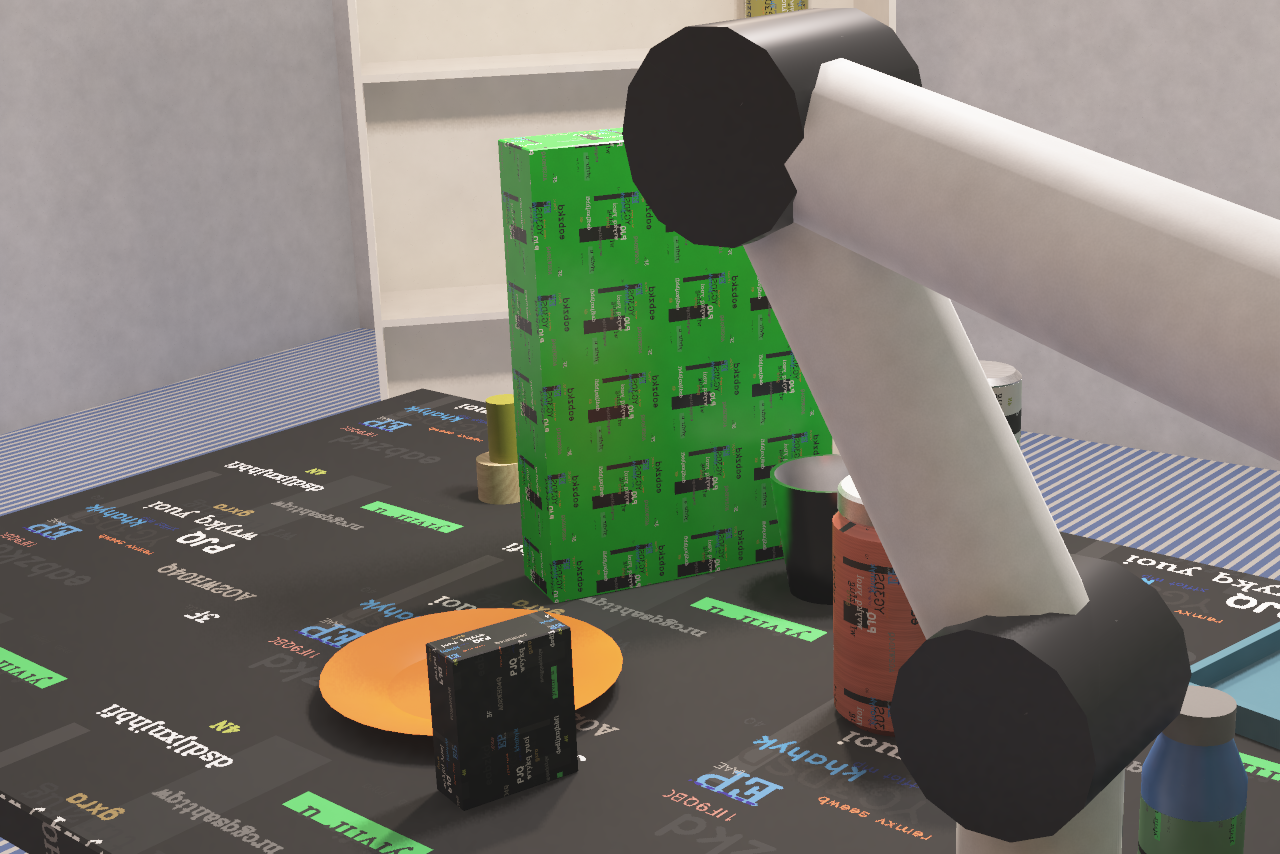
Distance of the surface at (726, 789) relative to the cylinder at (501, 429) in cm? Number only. 48.1
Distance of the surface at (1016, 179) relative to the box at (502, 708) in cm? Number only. 43.6
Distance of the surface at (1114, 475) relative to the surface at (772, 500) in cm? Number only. 259.3
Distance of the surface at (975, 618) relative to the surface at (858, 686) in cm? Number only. 29.4
